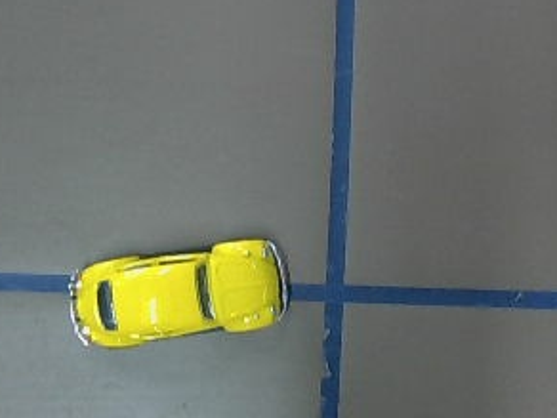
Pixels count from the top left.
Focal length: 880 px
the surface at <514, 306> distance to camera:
477 mm
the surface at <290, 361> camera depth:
479 mm
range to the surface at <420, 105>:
477 mm
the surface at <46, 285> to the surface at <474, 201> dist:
236 mm
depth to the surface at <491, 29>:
476 mm
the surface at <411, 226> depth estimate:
478 mm
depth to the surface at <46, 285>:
480 mm
